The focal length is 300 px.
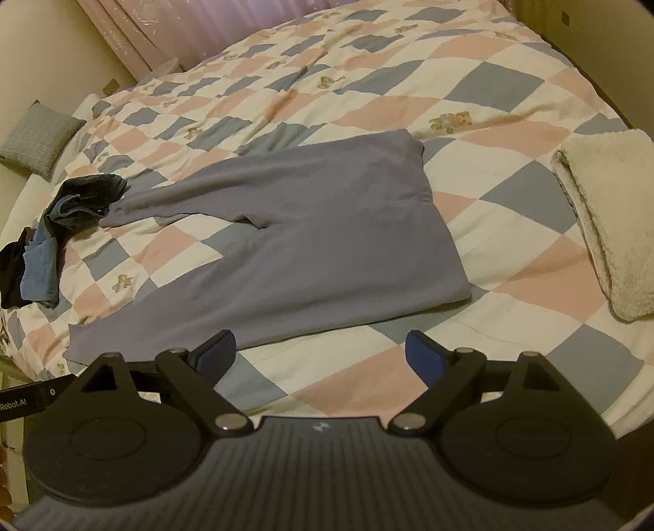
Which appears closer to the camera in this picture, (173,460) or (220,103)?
(173,460)

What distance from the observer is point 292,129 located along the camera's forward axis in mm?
634

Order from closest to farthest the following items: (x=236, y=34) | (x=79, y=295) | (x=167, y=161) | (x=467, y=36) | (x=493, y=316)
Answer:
1. (x=493, y=316)
2. (x=467, y=36)
3. (x=79, y=295)
4. (x=167, y=161)
5. (x=236, y=34)

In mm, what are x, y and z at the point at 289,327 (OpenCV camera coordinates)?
(-40, 92, 396)

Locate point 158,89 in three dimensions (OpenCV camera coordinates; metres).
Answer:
(-0.757, -0.792, 1.131)

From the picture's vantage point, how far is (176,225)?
619 mm

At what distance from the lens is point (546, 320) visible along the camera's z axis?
0.959ft

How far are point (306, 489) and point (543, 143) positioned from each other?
0.584 metres

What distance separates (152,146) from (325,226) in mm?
801

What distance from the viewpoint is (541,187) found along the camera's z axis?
1.202 ft

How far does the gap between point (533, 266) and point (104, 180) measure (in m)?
1.021

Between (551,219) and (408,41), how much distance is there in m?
0.647

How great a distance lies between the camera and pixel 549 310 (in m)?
0.296

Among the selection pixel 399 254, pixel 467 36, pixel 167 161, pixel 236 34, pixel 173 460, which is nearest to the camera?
pixel 173 460

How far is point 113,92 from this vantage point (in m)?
1.583

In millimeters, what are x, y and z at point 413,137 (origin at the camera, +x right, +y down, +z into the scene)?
(170, -216, 503)

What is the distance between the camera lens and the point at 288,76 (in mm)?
744

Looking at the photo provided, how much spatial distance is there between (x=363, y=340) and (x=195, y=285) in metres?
0.298

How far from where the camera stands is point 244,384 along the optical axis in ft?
1.204

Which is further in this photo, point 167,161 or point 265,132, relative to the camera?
point 167,161

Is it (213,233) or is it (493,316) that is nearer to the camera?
(493,316)

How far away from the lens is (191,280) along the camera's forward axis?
19.49 inches

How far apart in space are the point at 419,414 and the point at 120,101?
1.689m
